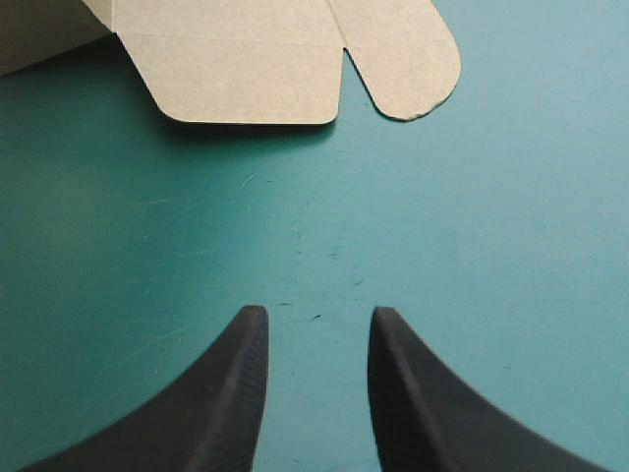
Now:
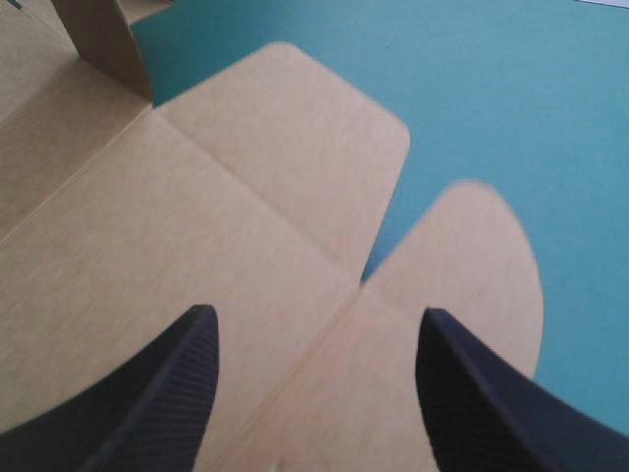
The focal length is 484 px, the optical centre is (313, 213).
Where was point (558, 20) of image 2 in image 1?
out of view
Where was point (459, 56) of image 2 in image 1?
out of view
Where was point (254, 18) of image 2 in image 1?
out of view
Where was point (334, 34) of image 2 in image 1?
out of view
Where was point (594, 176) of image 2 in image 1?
out of view
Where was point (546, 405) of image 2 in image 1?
on the gripper
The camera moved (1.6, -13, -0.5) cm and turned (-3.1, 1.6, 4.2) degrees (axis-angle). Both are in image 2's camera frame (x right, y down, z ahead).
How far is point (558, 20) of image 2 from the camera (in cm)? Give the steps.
In image 1: out of view, so can't triangulate
Depth ≈ 55.4 cm
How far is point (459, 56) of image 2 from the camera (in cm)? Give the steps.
In image 1: out of view, so can't triangulate
Depth ≈ 50.8 cm
